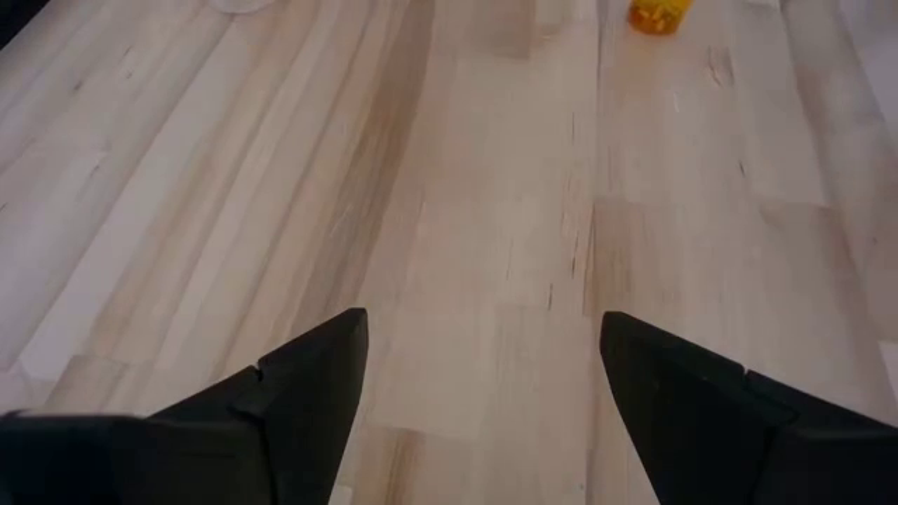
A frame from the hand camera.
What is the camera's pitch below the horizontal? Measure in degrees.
~62°
